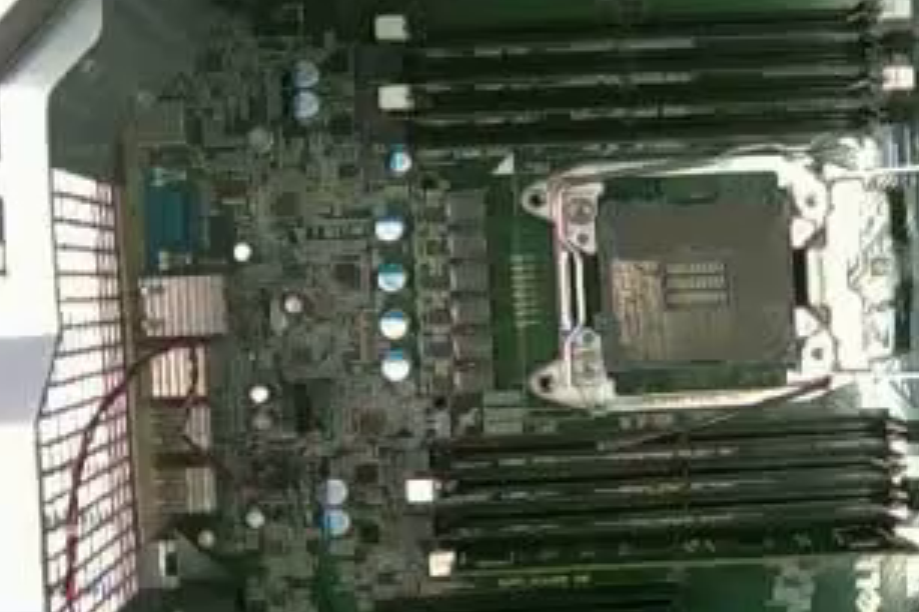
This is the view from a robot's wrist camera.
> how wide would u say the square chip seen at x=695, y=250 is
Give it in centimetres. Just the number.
5.9
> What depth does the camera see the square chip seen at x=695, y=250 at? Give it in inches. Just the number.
14.1
